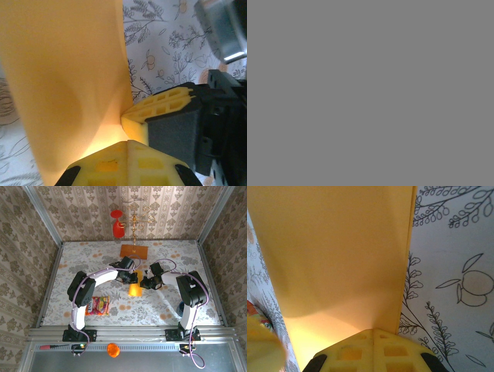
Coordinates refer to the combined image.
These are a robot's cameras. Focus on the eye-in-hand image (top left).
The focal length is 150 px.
For the paper at (65, 77) and the point at (121, 135), whose distance to the camera is larger? Answer in a sentence.
That would be the point at (121, 135).
Is the point at (154, 38) more in the foreground than the point at (217, 100)? Write 1 for yes and 0 for no.
0
How far apart, point to point, are the paper at (65, 77) and the point at (221, 110) (cm)? Tell me briefly.
10.5 centimetres
